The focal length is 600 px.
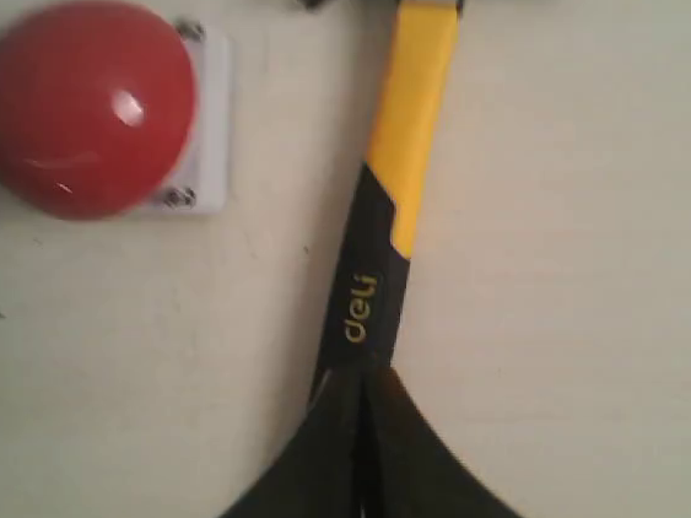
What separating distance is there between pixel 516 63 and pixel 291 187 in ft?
0.371

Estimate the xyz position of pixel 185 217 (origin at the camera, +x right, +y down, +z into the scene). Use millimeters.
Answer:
(-76, -20, 291)

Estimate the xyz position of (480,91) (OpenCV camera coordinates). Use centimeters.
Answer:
(5.9, -7.3, 26.2)

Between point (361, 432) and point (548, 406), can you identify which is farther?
point (548, 406)

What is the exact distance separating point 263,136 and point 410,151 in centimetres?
7.8

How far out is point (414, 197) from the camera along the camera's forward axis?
24.7 centimetres

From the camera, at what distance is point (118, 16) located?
0.239m

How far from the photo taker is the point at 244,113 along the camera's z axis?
28.7 centimetres

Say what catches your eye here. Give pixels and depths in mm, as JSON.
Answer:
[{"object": "red button", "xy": [84, 108], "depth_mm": 227}, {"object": "black grip", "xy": [365, 307], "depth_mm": 245}]

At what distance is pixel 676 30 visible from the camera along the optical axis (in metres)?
0.246

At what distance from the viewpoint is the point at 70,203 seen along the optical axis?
0.246m

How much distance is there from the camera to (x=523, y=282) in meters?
0.256

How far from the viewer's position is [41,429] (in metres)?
0.308

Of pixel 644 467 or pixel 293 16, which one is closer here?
pixel 644 467

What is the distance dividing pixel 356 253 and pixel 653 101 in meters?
0.137

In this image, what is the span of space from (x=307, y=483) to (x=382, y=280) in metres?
0.168

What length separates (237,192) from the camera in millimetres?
286
